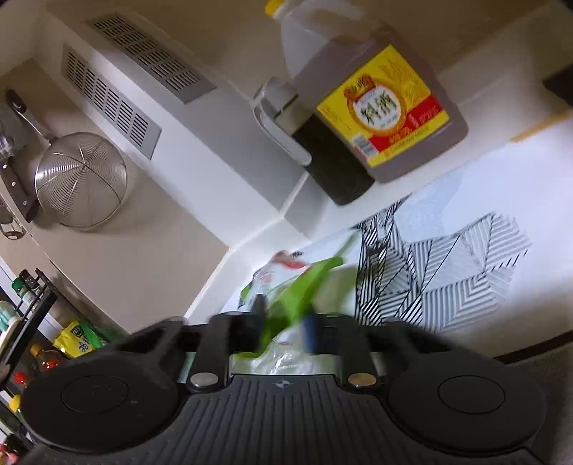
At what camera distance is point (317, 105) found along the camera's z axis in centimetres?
27.3

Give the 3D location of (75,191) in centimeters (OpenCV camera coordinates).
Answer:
(-29.8, -6.7, 29.3)

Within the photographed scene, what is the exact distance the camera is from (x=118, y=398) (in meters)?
0.043

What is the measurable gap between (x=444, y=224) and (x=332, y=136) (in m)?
0.207

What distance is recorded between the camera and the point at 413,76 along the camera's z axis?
0.210m

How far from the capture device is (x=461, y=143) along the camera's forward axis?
0.232m

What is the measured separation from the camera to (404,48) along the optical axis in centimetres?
20.4

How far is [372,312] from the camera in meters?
0.163

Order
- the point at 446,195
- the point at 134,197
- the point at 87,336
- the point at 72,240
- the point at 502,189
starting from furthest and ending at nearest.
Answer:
the point at 87,336
the point at 134,197
the point at 72,240
the point at 446,195
the point at 502,189

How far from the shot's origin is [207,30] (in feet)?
1.129

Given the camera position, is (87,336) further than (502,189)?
Yes

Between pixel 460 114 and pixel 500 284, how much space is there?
0.740 feet

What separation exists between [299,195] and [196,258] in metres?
0.196

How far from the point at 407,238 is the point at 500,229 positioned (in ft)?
0.228

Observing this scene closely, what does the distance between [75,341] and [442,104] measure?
0.798m

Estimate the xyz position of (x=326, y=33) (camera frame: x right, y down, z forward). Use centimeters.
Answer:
(4.2, -21.5, 22.0)

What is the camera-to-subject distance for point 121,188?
1.207ft

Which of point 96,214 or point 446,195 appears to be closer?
point 446,195

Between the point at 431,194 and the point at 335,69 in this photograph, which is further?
the point at 335,69

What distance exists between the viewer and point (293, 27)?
23.2 centimetres

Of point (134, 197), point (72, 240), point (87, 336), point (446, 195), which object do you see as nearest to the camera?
point (446, 195)

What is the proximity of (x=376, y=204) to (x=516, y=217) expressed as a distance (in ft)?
0.673

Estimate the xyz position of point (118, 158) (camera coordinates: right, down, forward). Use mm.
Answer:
(-267, -127, 358)
